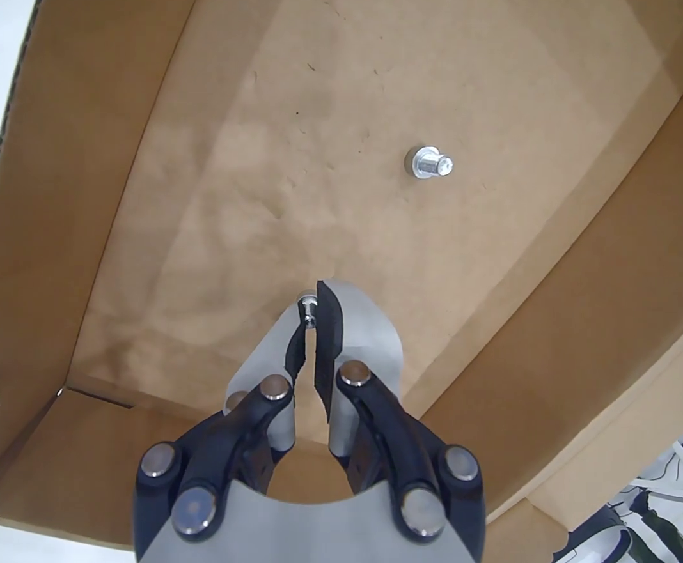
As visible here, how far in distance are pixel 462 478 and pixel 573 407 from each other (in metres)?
0.12

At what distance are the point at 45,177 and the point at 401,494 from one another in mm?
104

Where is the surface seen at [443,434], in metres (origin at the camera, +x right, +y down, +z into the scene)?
(0.062, 0.096, 0.191)

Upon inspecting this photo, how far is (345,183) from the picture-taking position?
0.436ft

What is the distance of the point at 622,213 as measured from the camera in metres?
0.16

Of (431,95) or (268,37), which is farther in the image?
(431,95)

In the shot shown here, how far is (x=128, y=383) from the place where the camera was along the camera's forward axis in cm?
14.9

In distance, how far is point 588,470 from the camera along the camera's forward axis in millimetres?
288

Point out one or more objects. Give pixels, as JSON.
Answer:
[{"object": "small bolt", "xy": [307, 301]}]

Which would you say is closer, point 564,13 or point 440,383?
point 564,13

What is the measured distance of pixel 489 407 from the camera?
0.18 m

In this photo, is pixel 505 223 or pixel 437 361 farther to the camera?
pixel 437 361

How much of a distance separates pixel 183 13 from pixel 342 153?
7.1cm

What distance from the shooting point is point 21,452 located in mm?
105

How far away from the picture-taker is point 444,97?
5.01 inches

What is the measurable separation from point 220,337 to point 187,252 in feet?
0.15

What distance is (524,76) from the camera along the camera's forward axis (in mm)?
131

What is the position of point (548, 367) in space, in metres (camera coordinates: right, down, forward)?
(0.105, 0.046, 0.161)
